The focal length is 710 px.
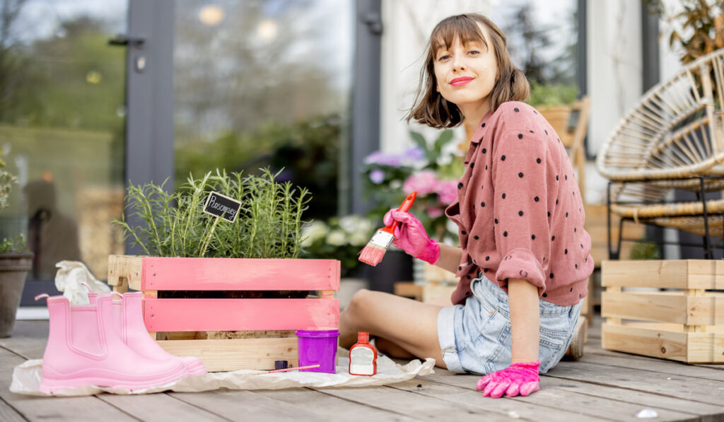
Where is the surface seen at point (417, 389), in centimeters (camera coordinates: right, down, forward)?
(12, 37, 148)

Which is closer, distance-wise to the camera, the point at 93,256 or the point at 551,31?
the point at 93,256

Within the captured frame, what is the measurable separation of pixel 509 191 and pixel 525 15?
109 inches

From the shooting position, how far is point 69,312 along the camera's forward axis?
1352 millimetres

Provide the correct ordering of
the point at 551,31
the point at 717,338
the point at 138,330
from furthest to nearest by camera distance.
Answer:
1. the point at 551,31
2. the point at 717,338
3. the point at 138,330

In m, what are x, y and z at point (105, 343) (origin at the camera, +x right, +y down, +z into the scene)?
(-0.50, 0.26, 1.38)

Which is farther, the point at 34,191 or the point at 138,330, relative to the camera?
the point at 34,191

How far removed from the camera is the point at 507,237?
1474 millimetres

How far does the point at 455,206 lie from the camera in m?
1.89

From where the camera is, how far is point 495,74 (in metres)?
1.71

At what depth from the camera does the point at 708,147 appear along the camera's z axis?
8.89 ft

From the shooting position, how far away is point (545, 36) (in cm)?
399

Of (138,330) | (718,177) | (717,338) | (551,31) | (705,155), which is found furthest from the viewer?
(551,31)

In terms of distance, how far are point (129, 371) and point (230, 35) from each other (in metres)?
2.34

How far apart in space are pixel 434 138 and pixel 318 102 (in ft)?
2.04

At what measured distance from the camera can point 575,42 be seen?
13.3ft

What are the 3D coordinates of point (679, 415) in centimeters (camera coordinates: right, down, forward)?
(55, 35, 122)

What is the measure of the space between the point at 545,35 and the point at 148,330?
123 inches

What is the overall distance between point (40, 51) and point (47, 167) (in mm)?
499

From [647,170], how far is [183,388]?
1.87m

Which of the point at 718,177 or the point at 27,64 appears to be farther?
the point at 27,64

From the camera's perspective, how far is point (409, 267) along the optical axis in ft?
11.0

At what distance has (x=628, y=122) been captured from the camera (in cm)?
303
